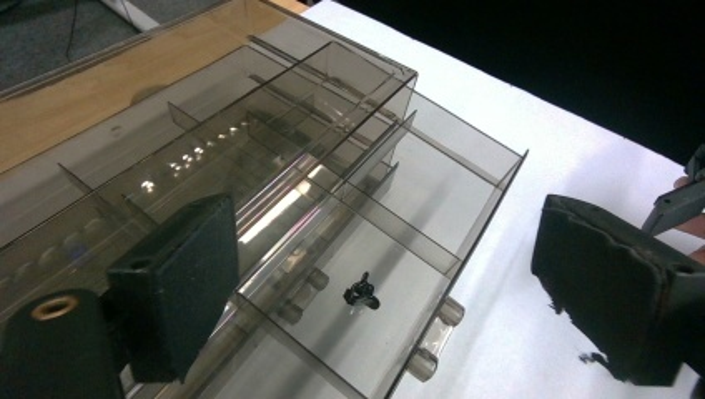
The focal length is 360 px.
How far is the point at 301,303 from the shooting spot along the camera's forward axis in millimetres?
221

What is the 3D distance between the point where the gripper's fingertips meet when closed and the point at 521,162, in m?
0.11

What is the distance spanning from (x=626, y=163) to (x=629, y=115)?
301 mm

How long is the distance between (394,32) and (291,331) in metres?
0.36

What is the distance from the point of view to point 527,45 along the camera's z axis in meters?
0.61

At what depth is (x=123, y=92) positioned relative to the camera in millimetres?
204

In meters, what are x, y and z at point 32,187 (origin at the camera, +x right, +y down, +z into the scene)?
(-0.165, -0.007, 0.185)

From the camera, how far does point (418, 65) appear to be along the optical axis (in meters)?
0.40

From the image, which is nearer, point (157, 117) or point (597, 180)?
point (157, 117)

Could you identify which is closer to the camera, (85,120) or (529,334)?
(85,120)

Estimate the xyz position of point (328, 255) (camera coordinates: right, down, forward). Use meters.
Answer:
(-0.016, 0.037, 0.240)

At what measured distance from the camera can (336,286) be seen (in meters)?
0.24

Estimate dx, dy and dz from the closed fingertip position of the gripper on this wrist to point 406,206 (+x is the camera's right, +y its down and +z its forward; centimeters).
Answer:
(3.2, -0.2, 16.8)

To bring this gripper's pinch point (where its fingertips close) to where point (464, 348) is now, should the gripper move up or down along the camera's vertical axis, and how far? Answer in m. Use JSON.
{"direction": "down", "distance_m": 0.085}

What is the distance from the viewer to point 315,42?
221 millimetres

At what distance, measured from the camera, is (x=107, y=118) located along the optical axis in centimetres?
20.2

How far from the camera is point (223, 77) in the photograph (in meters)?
0.25

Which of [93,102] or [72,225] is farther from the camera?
[93,102]

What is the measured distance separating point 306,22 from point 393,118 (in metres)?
0.08

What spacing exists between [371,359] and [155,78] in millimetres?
212

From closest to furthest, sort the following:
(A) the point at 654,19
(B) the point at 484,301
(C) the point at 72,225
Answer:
1. (C) the point at 72,225
2. (B) the point at 484,301
3. (A) the point at 654,19

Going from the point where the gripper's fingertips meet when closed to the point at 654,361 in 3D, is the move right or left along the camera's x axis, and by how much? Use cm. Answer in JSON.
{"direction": "right", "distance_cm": 4.3}

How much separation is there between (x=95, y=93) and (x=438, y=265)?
0.658ft

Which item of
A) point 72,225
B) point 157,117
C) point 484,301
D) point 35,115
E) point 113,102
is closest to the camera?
point 72,225

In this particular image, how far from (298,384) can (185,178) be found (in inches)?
5.00

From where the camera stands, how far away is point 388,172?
0.831ft

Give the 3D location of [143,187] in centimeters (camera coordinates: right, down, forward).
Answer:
(-8.9, -0.6, 15.3)
